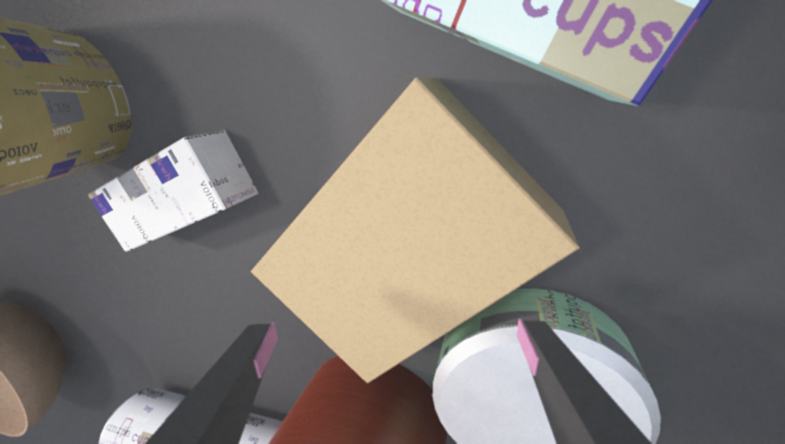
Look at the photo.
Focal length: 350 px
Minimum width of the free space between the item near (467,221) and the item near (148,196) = 2.9 centimetres
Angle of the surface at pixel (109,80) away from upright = 7°
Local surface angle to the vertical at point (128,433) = 38°
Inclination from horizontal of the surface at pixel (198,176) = 1°
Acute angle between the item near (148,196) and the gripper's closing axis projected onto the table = 22°
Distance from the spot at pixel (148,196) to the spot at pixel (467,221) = 15.3 centimetres
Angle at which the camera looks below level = 62°
